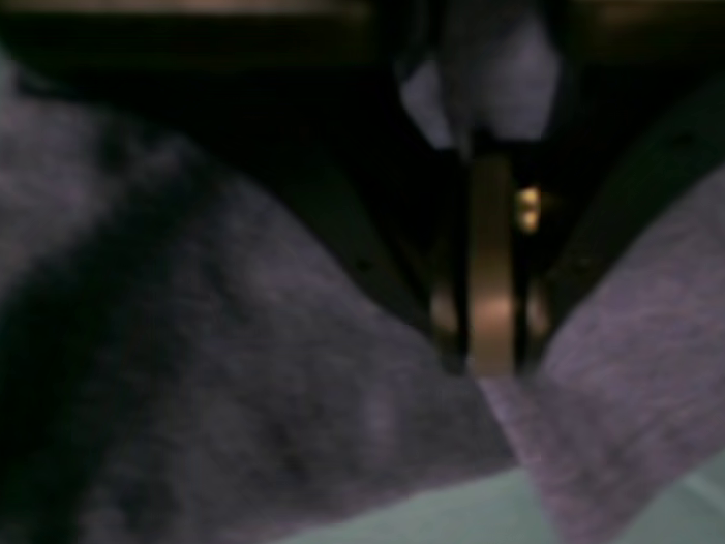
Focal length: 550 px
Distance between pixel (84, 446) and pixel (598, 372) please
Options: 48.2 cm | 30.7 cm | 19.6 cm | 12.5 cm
12.5 cm
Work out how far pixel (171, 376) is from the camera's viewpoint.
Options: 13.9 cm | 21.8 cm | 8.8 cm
13.9 cm
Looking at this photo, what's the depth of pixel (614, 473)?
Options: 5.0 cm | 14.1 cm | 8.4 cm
14.1 cm
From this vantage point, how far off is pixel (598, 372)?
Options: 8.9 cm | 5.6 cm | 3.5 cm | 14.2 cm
14.2 cm
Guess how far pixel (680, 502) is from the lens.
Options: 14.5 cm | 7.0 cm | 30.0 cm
14.5 cm
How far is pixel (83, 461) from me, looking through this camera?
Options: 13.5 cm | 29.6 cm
13.5 cm
